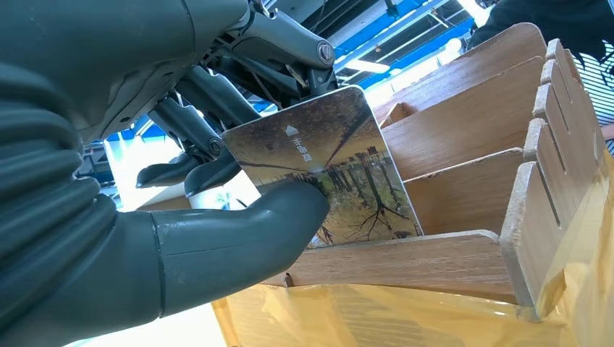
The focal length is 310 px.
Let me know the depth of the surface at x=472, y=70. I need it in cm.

about 18.9 cm

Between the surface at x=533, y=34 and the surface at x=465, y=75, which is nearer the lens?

the surface at x=533, y=34

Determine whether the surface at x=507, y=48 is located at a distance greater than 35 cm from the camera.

no

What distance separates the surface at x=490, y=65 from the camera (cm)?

about 18.2 cm

